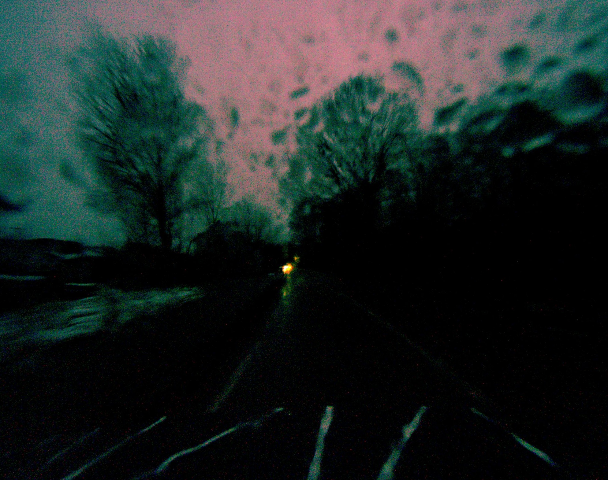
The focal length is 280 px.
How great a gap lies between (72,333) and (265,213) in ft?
118

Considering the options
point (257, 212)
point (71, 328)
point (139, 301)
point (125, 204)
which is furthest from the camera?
point (257, 212)

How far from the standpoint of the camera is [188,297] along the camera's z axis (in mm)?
14851

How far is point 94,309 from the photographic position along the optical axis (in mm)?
9656

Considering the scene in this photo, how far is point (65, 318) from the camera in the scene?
826cm

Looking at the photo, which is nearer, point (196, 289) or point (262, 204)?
point (196, 289)

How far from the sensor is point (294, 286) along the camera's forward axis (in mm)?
21154

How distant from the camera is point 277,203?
94.6 feet

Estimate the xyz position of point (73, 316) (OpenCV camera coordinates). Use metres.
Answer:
(-6.94, 2.30, 8.57)

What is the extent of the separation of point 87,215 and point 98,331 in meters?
17.5

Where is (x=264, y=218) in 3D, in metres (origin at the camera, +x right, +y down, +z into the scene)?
(-7.34, -3.29, 46.87)

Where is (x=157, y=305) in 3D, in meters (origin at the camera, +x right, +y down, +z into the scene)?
(-6.42, 2.82, 12.07)

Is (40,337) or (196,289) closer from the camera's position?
(40,337)

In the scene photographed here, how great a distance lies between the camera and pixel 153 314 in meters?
9.16

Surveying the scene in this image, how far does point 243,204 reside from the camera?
152ft

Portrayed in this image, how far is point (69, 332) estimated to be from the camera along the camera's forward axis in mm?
7005

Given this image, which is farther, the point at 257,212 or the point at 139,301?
the point at 257,212

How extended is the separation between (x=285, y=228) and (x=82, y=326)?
40028 mm

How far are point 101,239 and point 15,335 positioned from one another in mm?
14276

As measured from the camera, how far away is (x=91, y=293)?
60.9 ft

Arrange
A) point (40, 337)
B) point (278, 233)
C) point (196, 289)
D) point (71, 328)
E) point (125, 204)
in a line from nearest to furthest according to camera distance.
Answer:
point (40, 337), point (71, 328), point (196, 289), point (125, 204), point (278, 233)

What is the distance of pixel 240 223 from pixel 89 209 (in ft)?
85.5

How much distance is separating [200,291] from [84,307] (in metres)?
7.40
